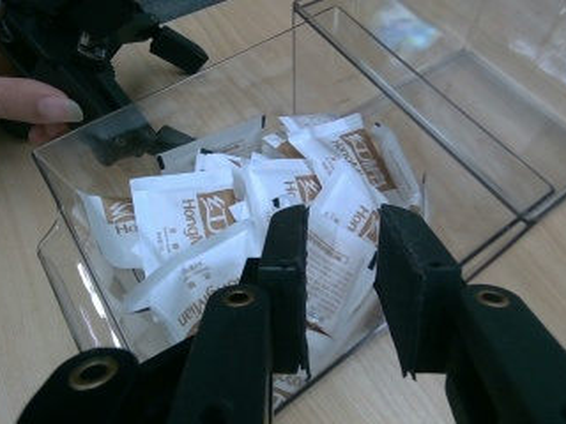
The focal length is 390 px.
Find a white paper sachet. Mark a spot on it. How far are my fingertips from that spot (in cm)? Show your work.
Where the fingertips would meet: at (341, 234), depth ≈ 11.2 cm
White paper sachet: at (184, 202), depth ≈ 18.9 cm
Ahead = object depth - fingertip depth = 18.9 - 11.2 = 7.7 cm
Right of the fingertips ≈ -7.1 cm
Down from the fingertips ≈ -1.1 cm
Distance = √(ahead² + right² + down²) = √(7.7² + (-7.1)² + (-1.1)²) = 10.5 cm
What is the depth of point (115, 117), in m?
0.184
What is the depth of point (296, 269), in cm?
7.5
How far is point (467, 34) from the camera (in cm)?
35.2
